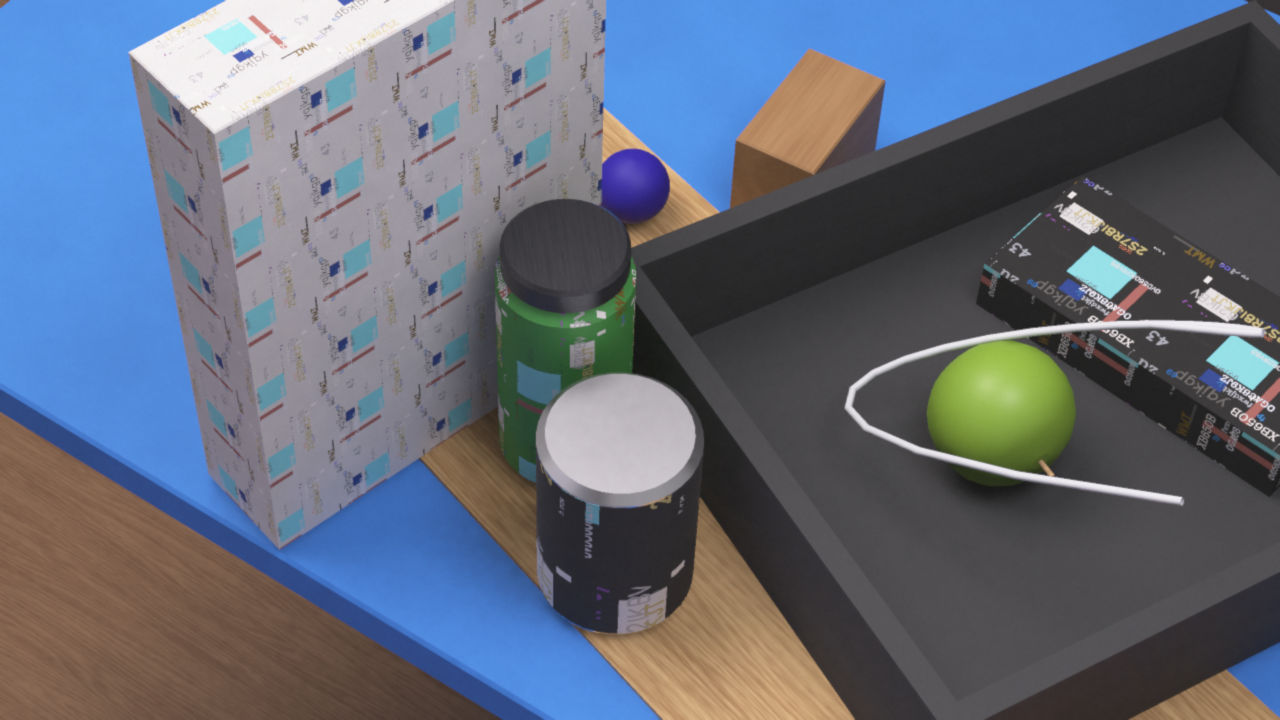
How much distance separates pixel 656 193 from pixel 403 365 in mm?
204

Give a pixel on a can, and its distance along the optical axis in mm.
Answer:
[617, 501], 1016 mm

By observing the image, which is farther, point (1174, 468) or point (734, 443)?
point (1174, 468)

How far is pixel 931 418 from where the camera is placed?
3.717ft

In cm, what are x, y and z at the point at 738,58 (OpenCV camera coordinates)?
(5.6, -17.2, 134.9)

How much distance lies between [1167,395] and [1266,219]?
16.3cm

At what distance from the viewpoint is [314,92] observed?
0.932 m

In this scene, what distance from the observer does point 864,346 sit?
3.971ft

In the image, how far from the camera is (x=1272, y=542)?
3.743 ft

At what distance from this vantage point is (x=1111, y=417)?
1.186 meters

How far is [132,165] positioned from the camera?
1.283m

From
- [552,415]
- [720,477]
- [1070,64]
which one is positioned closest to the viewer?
[552,415]

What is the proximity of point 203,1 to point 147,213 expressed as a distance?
166mm

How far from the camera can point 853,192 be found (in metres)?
1.192

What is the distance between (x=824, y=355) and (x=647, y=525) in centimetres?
21.1

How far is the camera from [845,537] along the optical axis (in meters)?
1.135

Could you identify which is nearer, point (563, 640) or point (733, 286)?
point (563, 640)

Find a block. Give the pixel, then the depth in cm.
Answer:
[807, 126], 122.7 cm

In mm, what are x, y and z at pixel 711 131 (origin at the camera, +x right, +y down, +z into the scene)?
(40, -127, 1312)
